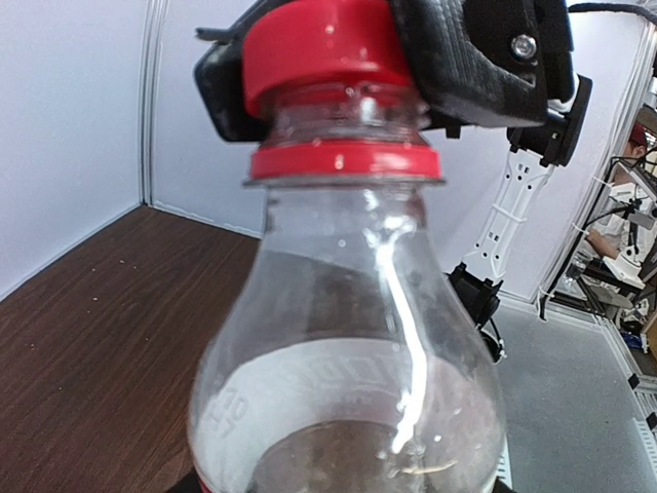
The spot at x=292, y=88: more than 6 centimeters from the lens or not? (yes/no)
no
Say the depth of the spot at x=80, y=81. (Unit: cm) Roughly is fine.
Looks like 47 centimeters.
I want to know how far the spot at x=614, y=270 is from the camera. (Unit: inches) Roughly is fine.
The camera is 39 inches from the spot at x=614, y=270.
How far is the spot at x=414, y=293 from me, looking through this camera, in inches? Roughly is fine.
The depth is 2 inches.
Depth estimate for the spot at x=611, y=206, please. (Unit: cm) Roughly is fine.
Close to 57 centimeters.
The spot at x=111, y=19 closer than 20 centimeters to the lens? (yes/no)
no
